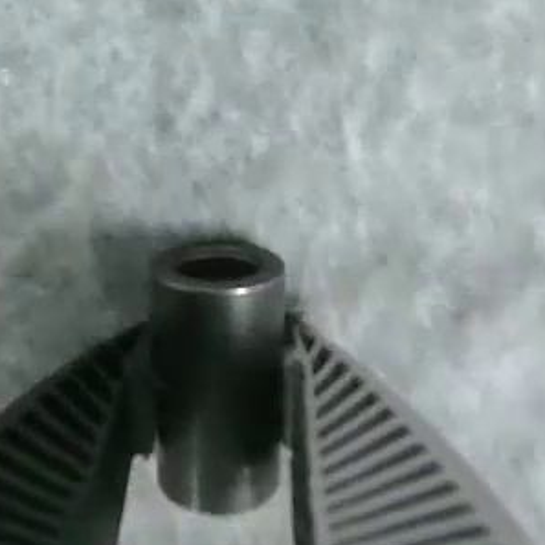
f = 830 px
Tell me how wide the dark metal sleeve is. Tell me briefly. Best guess: 0.7 inches.
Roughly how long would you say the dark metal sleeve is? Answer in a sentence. It measures roughly 1.5 inches.
